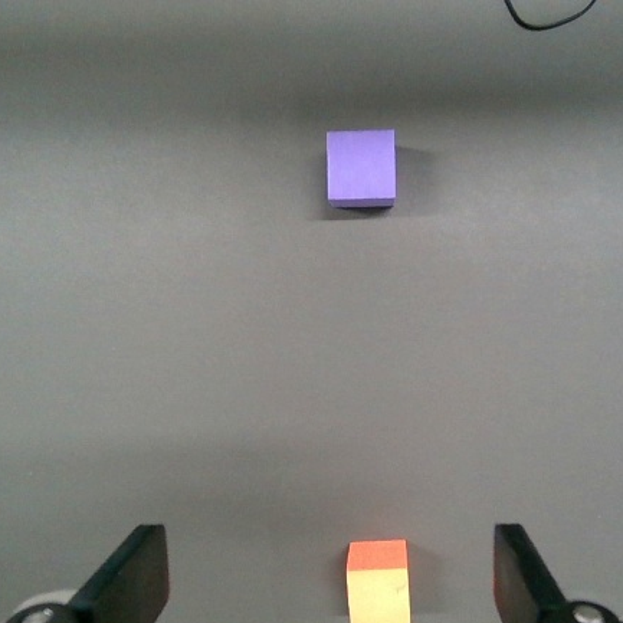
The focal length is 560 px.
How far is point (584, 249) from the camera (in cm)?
55.6
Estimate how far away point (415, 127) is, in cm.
55.0
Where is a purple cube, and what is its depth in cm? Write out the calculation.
Pixel: (360, 157)
Edge pixels: (361, 131), (361, 206)
Span in pixels = 206 − 131 = 75 px
Real span ≈ 6.6 cm
Depth = focal length × real span / span in pixels = 560 × 6.6 / 75 = 49.3 cm
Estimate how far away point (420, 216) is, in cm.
56.0
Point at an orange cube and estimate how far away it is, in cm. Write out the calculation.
Pixel: (376, 564)
Edge pixels: (347, 586), (407, 583)
Span in pixels = √((407 − 347)² + (586 − 583)²) = 60 px
Real span ≈ 6.0 cm
Depth = focal length × real span / span in pixels = 560 × 6.0 / 60 = 56.0 cm
